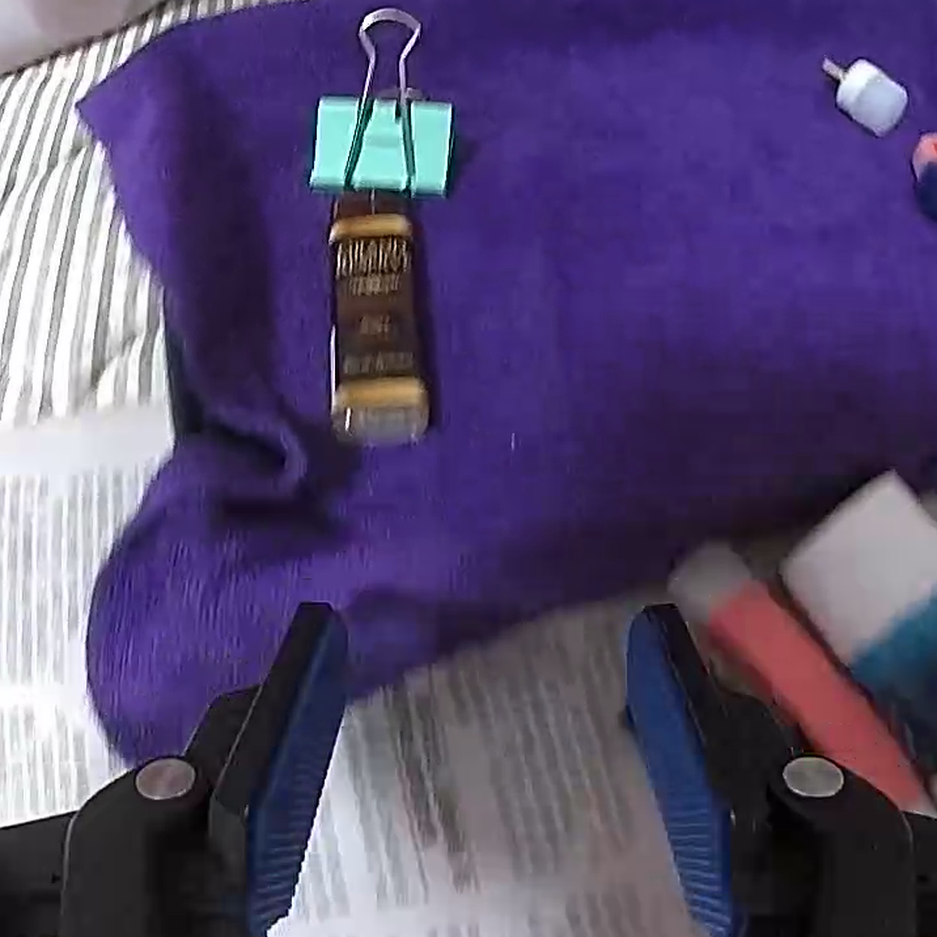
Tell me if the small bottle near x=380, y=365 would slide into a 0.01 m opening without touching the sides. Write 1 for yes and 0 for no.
0
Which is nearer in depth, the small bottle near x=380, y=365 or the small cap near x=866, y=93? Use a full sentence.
Depth-wise, of the small bottle near x=380, y=365 and the small cap near x=866, y=93, the nearer is the small bottle.
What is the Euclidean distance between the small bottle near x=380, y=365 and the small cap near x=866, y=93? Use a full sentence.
The straight-line distance between the small bottle near x=380, y=365 and the small cap near x=866, y=93 is 21.8 cm.
